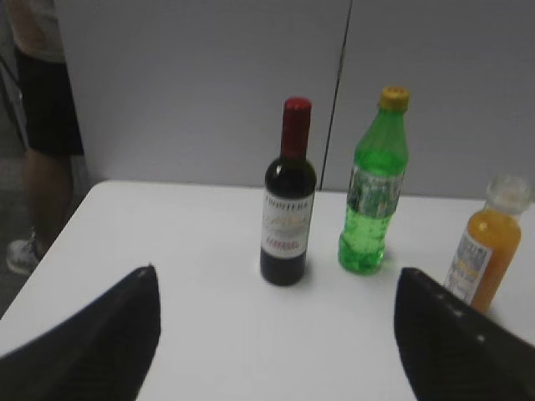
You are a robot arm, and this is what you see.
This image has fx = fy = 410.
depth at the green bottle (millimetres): 469
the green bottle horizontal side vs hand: right
